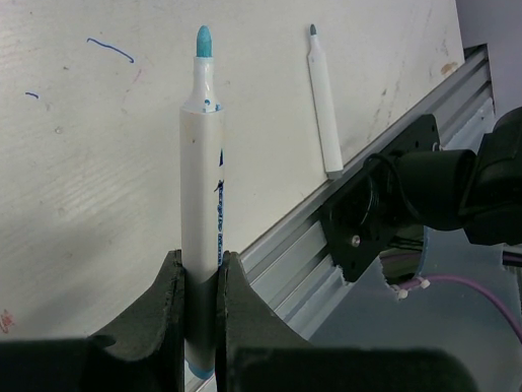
Not the length, the width: how wide is the blue-ended marker pen at (201, 113)? (in millimetres) 12
Roughly how long would you say the blue-ended marker pen at (201, 113) is? (in millimetres) 103
For this image, determine the depth of the blue-ended marker pen at (201, 113). (in millimetres) 101
